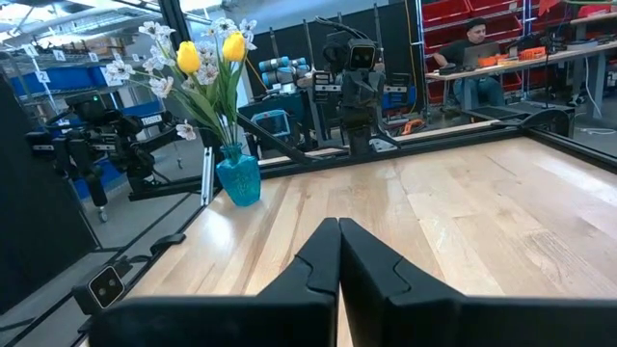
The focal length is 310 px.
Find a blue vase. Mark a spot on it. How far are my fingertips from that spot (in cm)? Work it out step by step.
Where the fingertips would meet: pixel (339, 228), depth ~ 10.9 cm
Blue vase: pixel (239, 178), depth ~ 58.0 cm
Ahead = object depth - fingertip depth = 58.0 - 10.9 = 47.1 cm
Right of the fingertips ~ -14.1 cm
Down from the fingertips ~ -1.2 cm
Distance = sqrt(ahead**2 + right**2 + down**2) = sqrt(47.1**2 + (-14.1)**2 + (-1.2)**2) = 49.2 cm
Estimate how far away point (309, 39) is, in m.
4.53
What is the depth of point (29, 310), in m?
2.00
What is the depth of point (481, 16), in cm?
385.0
